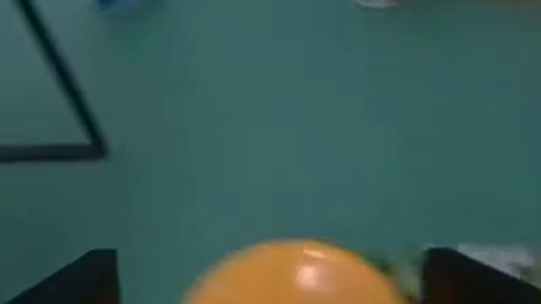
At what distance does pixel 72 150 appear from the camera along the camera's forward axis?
34.9 centimetres

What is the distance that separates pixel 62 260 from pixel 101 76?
0.130 metres

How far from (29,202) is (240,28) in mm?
164

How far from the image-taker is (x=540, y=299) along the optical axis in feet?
0.281

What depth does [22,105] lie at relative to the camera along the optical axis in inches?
15.13

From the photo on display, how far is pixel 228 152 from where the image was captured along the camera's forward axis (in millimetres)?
328

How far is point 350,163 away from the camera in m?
0.309

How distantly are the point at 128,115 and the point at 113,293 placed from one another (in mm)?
272

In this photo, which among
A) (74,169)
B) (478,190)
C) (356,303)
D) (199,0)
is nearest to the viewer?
(356,303)

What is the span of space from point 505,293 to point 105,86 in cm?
32.8

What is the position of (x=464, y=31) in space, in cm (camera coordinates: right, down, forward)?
(10.4, -6.4, 35.0)

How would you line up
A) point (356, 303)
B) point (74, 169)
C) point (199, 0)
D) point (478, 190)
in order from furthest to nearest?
point (199, 0) > point (74, 169) > point (478, 190) > point (356, 303)

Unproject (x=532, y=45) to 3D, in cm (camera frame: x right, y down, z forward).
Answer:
(13.3, -5.4, 33.4)

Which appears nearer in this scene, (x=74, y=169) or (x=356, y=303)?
(x=356, y=303)

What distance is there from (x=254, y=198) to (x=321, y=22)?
12.8cm

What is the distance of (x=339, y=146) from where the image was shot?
0.317m

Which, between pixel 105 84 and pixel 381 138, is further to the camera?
pixel 105 84

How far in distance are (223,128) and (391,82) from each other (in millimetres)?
92

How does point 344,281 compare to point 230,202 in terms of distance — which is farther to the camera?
point 230,202

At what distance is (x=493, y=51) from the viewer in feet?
1.107

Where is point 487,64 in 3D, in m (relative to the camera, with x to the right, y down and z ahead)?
(0.110, -0.044, 0.332)

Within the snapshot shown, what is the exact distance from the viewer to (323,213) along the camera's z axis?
293mm

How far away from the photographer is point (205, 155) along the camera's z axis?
32.9 centimetres
